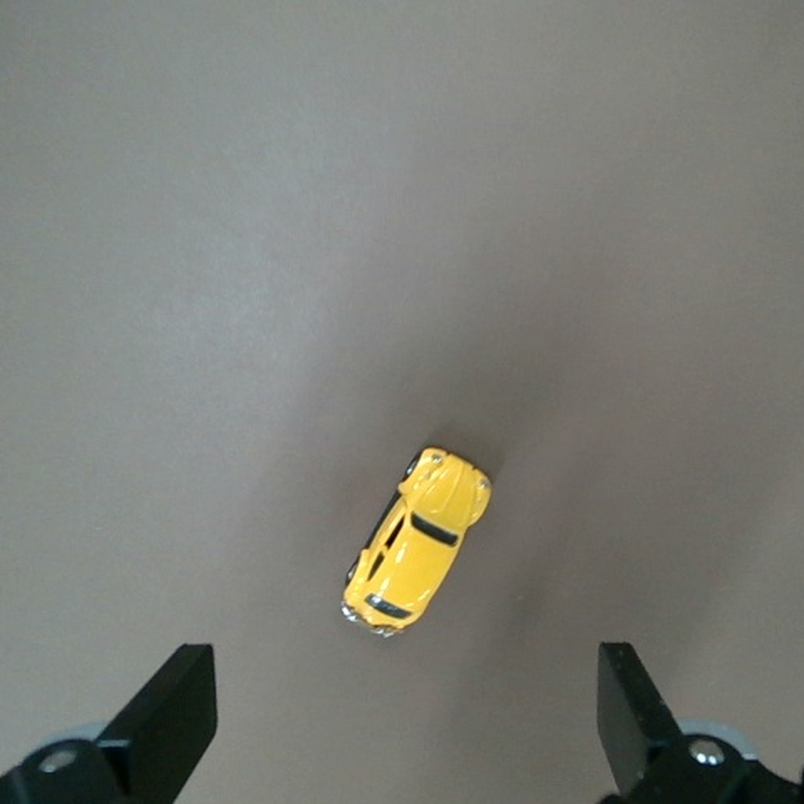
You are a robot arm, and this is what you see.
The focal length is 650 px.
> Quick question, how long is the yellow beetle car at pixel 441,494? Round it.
11 cm.
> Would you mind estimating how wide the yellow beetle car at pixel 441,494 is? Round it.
5 cm.
